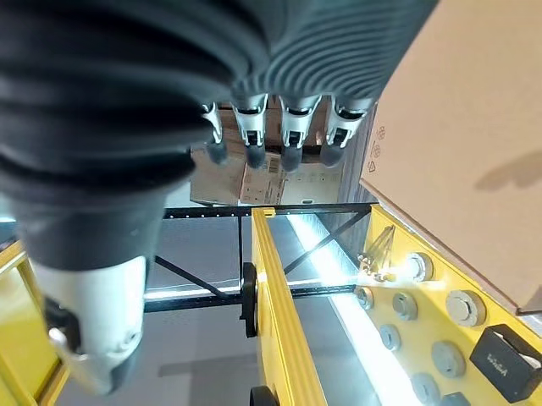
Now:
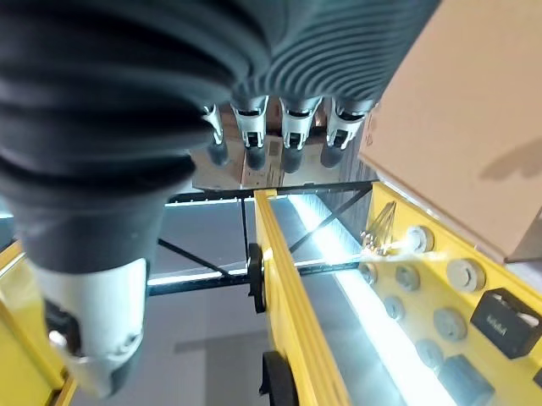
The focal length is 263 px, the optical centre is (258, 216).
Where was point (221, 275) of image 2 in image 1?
[213, 293]
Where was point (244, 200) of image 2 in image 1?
[241, 217]
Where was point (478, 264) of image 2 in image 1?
[478, 297]
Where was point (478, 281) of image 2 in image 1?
[479, 315]
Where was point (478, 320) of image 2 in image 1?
[477, 357]
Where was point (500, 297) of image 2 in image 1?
[501, 335]
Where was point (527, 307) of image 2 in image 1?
[529, 347]
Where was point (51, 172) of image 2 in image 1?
on the gripper
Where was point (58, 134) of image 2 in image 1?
on the gripper
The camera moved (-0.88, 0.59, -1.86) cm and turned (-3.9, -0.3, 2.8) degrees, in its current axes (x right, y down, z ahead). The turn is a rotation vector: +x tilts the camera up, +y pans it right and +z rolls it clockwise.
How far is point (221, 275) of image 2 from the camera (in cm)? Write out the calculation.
Match in image 1: (213, 293)
Lens distortion: small
With the camera's turn undone = (213, 293) rotated by (3.9, 0.3, -2.8) degrees = (219, 276)
Shift in x = 219 - 221 = -2 px, too small to triangulate
Estimated depth ≈ 118.5 cm
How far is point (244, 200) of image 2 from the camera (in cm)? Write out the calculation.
Match in image 1: (241, 217)
Lens distortion: small
With the camera's turn undone = (241, 217) rotated by (3.9, 0.3, -2.8) degrees = (242, 200)
Shift in x = 242 - 244 = -2 px, too small to triangulate
Estimated depth ≈ 108.2 cm
